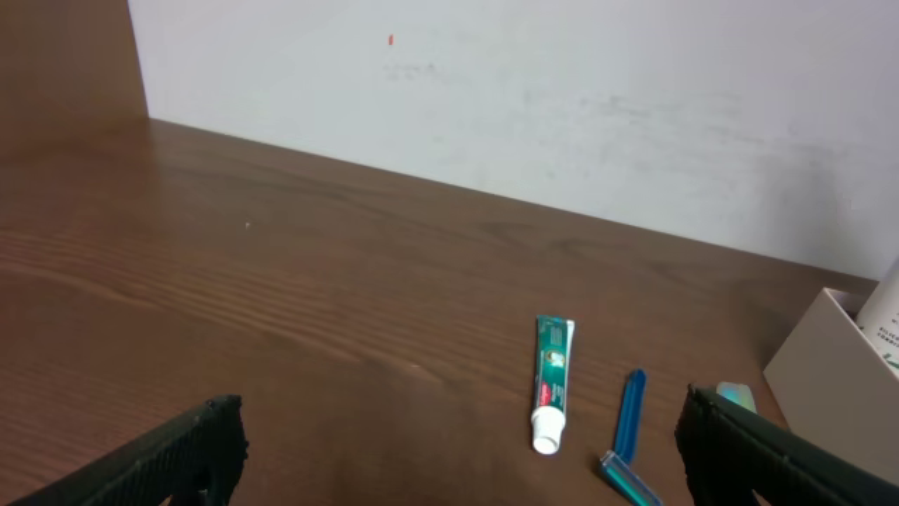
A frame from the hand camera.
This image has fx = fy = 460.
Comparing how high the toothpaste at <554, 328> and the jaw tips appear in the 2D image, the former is higher.
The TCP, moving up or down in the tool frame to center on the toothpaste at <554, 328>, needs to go 0.146m down.
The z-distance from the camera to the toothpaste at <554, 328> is 0.372m.
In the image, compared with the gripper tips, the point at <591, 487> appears lower.
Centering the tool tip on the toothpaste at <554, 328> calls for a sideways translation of 0.082m right.
